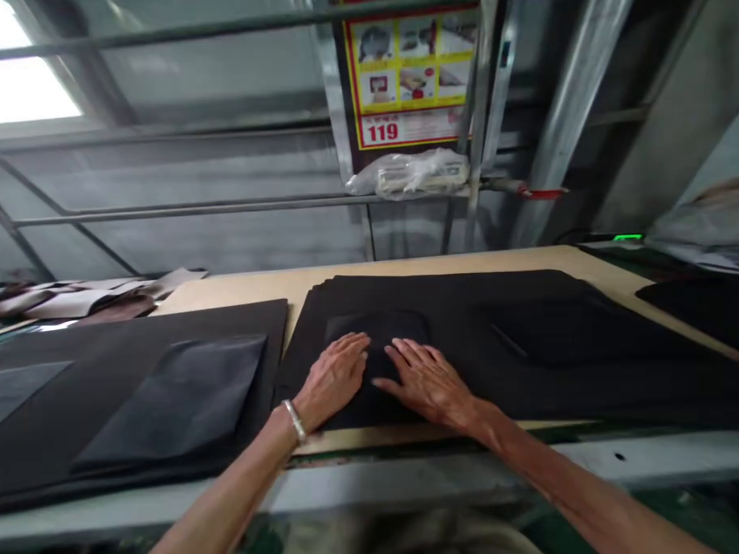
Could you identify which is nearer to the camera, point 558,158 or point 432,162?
point 432,162

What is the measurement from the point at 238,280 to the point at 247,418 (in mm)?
521

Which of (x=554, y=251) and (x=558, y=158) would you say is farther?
(x=558, y=158)

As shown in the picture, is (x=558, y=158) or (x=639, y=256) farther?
(x=558, y=158)

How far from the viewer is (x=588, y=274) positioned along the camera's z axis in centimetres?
65.5

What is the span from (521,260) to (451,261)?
191 mm

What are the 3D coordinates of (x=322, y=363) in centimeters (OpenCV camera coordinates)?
(-6.0, 14.9, 33.0)

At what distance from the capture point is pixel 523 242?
3.599 ft

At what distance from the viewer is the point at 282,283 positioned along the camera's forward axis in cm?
70.7

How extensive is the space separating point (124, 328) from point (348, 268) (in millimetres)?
555

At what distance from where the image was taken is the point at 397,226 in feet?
5.431

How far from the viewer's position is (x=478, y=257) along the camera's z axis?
0.771 m

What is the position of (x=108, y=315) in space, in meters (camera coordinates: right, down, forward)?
(-0.650, 0.128, 0.619)

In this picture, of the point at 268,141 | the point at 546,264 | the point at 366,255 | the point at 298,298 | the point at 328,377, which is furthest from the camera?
the point at 366,255

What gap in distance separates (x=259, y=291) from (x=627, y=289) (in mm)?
850

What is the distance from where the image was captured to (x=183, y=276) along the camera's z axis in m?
0.825

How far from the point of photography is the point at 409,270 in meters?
0.694

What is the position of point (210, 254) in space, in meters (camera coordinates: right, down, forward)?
(-1.084, -0.206, 1.724)

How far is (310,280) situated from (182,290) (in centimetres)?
37.3

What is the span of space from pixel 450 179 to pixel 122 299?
1.036 m

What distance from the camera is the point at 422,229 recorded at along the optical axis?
1.722 m

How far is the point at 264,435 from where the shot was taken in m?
0.255

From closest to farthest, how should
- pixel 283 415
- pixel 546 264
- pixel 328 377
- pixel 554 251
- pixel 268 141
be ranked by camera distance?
pixel 283 415, pixel 328 377, pixel 546 264, pixel 554 251, pixel 268 141
